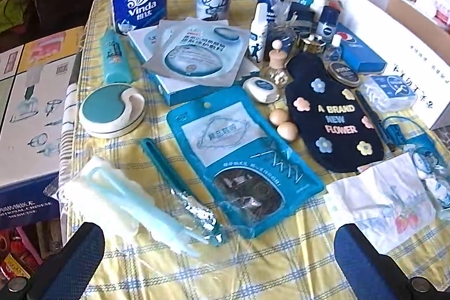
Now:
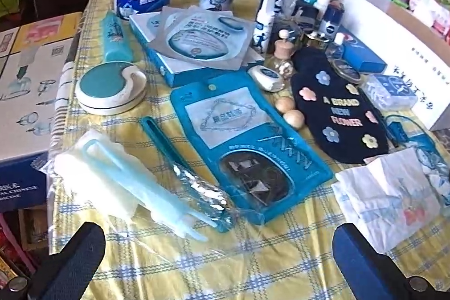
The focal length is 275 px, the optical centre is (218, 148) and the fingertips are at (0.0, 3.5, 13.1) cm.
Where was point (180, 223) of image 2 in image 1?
[175, 241]
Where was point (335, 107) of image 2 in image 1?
[330, 115]
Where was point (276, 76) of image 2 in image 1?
[270, 87]
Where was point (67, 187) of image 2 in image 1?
[77, 211]
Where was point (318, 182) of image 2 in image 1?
[309, 195]
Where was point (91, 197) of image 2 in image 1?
[98, 220]
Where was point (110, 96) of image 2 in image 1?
[111, 121]
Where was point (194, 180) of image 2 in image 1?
[188, 202]
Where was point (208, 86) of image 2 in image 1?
[203, 104]
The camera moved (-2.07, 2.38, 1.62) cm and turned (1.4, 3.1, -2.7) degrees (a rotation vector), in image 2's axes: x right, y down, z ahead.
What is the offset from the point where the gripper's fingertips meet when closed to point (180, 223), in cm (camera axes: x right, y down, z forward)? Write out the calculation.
In image 1: (175, 241)
Lens distortion: too large to triangulate
Depth ≈ 17.9 cm
Right of the camera ≈ -2.6 cm
Down from the camera ≈ 5.1 cm
From the fingertips = (right, down, depth) - fingertips = (-2.6, 5.1, 17.9) - (0.0, 3.5, 13.1) = (-2.6, 1.6, 4.8) cm
Would closing now pinch that exact spot? no
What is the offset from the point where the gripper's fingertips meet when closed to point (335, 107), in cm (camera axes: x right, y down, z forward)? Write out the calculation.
In image 1: (330, 115)
Lens distortion: too large to triangulate
Depth ≈ 31.8 cm
Right of the camera ≈ 14.5 cm
Down from the camera ≈ -5.1 cm
From the fingertips = (right, down, depth) - fingertips = (14.5, -5.1, 31.8) - (0.0, 3.5, 13.1) = (14.5, -8.6, 18.7) cm
Would closing now pinch that exact spot? no
